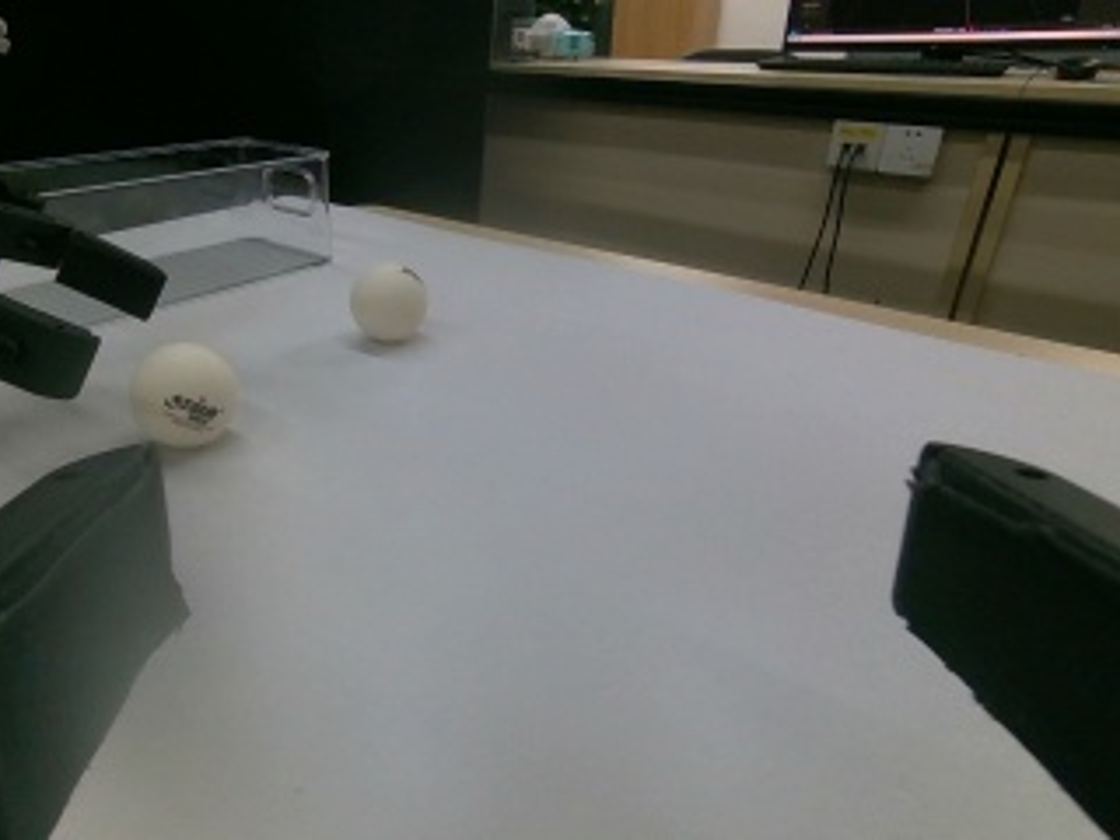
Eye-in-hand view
A gripper closing on the white ball at (183, 386) needs an opening of about 37 millimetres.
